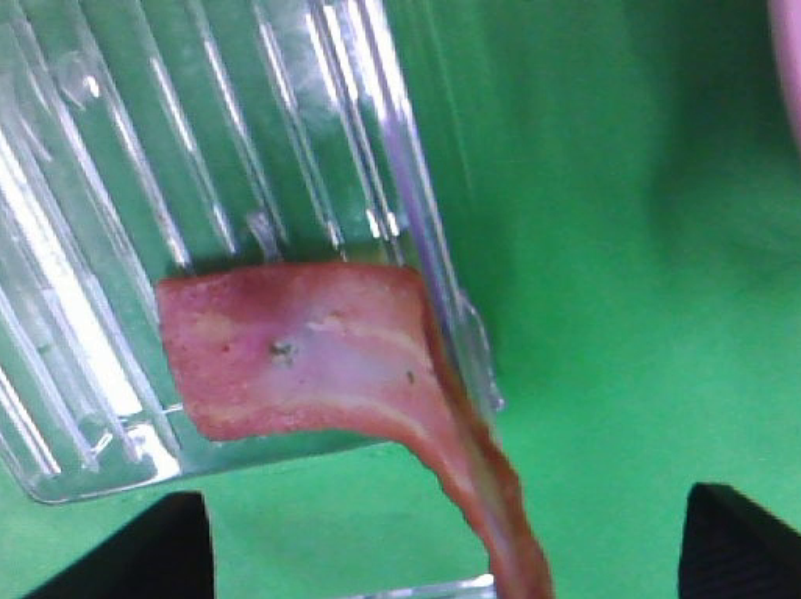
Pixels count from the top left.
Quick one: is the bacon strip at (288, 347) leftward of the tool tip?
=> yes
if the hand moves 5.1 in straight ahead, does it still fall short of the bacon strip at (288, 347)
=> no
